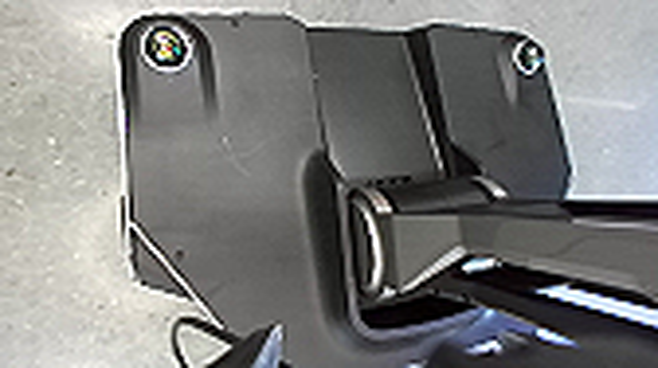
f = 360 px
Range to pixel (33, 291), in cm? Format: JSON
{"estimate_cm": 61.7}
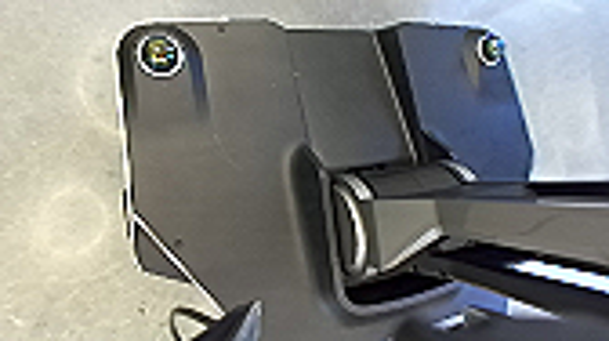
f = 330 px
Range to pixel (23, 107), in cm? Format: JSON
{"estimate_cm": 61.8}
